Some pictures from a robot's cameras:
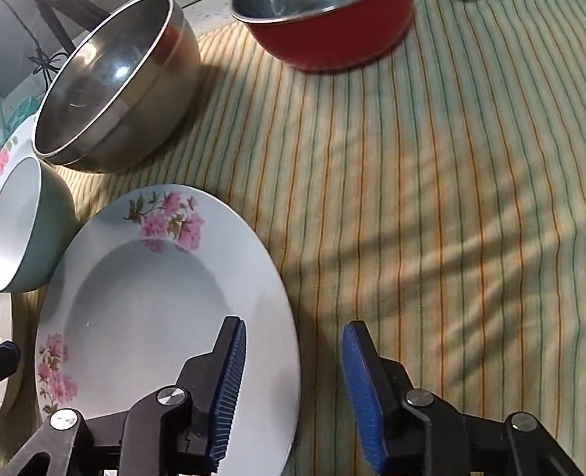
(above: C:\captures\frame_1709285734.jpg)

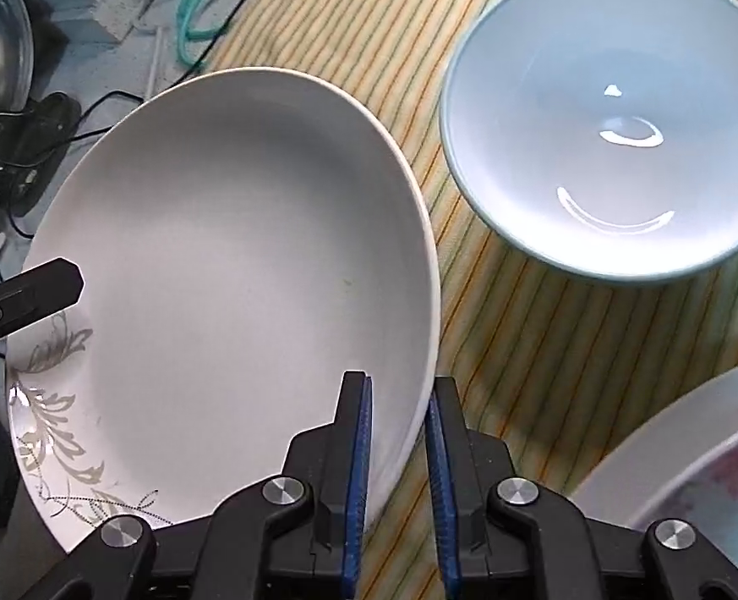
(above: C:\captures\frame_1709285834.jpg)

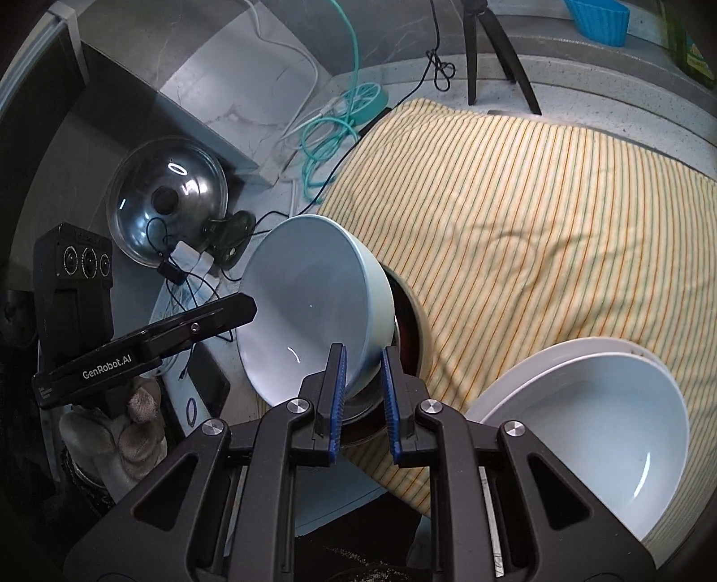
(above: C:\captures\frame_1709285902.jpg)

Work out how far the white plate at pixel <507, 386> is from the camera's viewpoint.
Approx. 15.8 cm
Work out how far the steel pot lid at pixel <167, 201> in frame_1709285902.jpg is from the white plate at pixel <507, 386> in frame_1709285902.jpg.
Approx. 64.2 cm
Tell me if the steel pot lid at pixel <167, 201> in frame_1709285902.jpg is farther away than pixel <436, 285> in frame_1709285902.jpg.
Yes
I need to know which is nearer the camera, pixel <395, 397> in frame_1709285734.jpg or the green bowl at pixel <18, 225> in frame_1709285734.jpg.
Pixel <395, 397> in frame_1709285734.jpg
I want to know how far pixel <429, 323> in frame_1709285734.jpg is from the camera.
Approx. 14.2 cm
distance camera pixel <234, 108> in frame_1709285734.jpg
Approx. 22.5 cm
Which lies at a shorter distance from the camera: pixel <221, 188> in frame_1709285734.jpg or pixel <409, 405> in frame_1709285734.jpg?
Pixel <409, 405> in frame_1709285734.jpg
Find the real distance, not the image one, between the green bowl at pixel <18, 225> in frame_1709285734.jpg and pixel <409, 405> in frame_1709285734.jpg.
Approx. 32.2 cm
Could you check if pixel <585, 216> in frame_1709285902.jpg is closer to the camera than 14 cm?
No
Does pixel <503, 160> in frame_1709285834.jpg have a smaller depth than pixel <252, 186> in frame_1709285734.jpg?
Yes
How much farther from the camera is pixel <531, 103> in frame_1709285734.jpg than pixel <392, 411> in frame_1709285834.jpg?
2.0 cm
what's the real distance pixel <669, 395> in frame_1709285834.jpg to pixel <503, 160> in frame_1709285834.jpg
Approx. 9.5 cm
